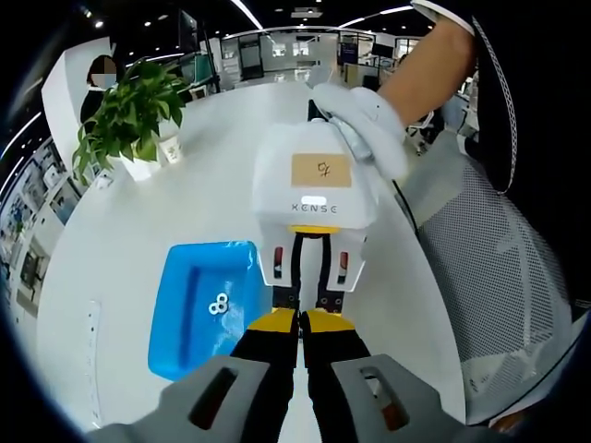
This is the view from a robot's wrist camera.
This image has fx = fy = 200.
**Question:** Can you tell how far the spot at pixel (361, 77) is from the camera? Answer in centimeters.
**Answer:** Approx. 367.8 cm.

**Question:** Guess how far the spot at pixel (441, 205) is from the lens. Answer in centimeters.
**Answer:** Approx. 26.3 cm.

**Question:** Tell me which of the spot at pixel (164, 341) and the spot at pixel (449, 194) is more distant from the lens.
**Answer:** The spot at pixel (449, 194).

